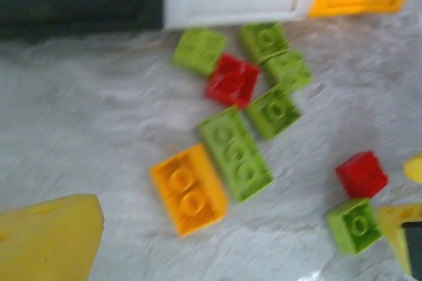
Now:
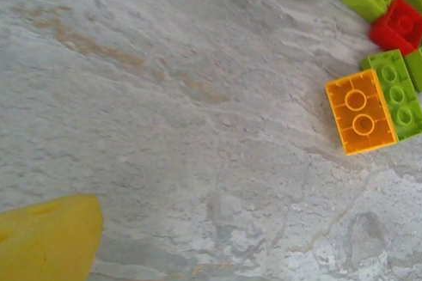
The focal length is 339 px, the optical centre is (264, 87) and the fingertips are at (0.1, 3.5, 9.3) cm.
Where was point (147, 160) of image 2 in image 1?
out of view
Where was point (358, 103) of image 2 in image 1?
[185, 181]
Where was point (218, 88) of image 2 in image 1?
[30, 202]
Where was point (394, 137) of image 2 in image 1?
[221, 212]
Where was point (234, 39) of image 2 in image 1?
[44, 141]
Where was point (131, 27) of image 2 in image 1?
out of view
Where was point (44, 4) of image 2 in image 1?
out of view
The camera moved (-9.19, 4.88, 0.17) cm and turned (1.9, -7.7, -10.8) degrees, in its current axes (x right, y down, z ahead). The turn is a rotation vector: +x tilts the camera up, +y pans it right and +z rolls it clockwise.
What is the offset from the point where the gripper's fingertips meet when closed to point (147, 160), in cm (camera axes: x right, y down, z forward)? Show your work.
Match in image 1: out of view, so can't triangulate
Estimated depth ≈ 18.4 cm
Right of the camera = (x - centre x) * depth / focal length = (147 - 264) * 18.4 / 339 = -6.4 cm
Down from the camera = (y - centre y) * depth / focal length = (160 - 87) * 18.4 / 339 = 4.0 cm
Offset = (right, down, depth) - fingertips = (-6.4, 4.0, 18.4) - (0.1, 3.5, 9.3) = (-6.5, 0.5, 9.1) cm
If I closed now, would that point be between the fingertips? no
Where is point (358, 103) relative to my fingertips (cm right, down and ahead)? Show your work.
Match in image 1: (185, 181)
Lens distortion: small
Without the rotation = (185, 181) rotated by (-1.9, 7.7, 10.8) degrees = (214, 179)
Parallax in x = 214 - 358 = -144 px
Pixels from centre = 214 - 264 = -50 px
Depth = (focal length * move right - pixels from centre * move ahead) / parallax = (339 * (-9.19) - (-50) * 0.17) / (-144) = (-3115.41 - (-8.5)) / (-144) = -3106.91 / (-144) = 21.6 cm
Right of the camera = (x - centre x) * depth / focal length = (358 - 264) * 21.6 / 339 = 6.0 cm
Down from the camera = (y - centre y) * depth / focal length = (103 - 87) * 21.6 / 339 = 1.0 cm
Offset = (right, down, depth) - fingertips = (6.0, 1.0, 21.6) - (0.1, 3.5, 9.3) = (5.9, -2.5, 12.3) cm
If I closed now, would that point be between the fingertips? no
